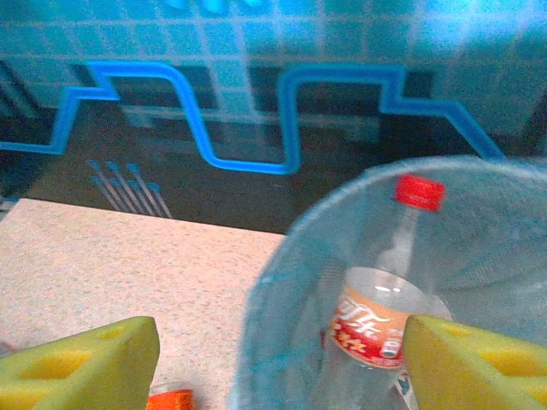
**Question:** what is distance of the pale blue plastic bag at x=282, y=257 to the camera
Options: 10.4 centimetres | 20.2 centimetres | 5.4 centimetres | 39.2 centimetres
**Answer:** 20.2 centimetres

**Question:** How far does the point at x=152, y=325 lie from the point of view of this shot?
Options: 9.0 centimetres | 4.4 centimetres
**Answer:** 9.0 centimetres

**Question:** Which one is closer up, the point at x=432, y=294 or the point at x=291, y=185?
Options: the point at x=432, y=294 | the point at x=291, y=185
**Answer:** the point at x=432, y=294

